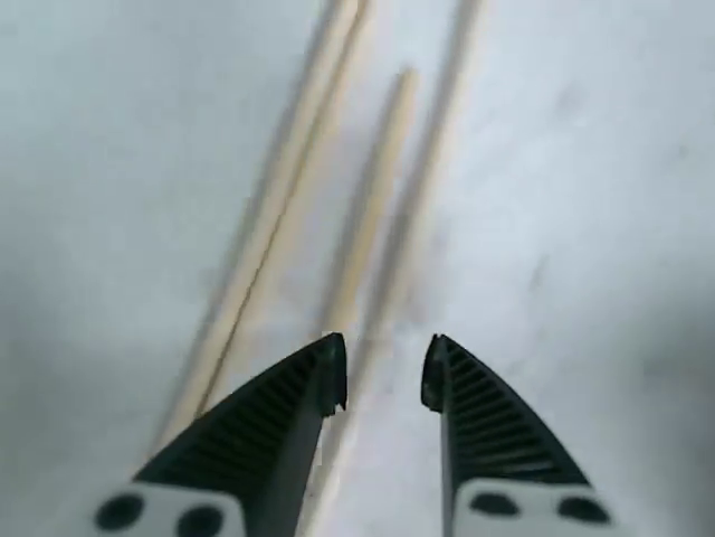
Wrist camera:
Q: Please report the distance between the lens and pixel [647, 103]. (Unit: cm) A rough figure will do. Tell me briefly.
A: The depth is 15 centimetres.
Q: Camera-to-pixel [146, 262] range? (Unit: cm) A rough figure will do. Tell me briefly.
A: Maybe 16 centimetres.
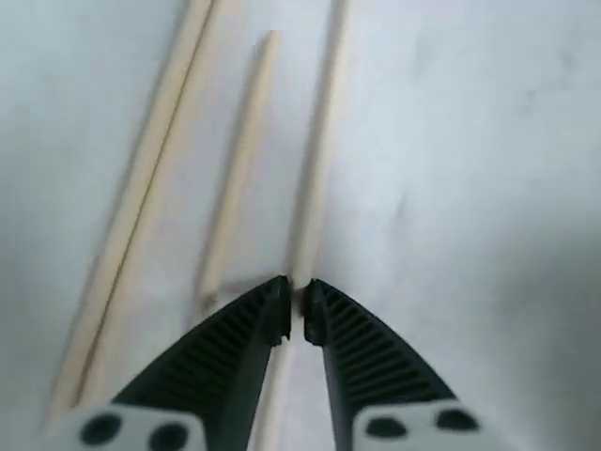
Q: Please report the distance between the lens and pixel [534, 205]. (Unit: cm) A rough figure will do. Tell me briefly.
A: The depth is 14 centimetres.
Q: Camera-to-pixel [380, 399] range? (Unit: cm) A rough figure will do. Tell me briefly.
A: Maybe 9 centimetres.
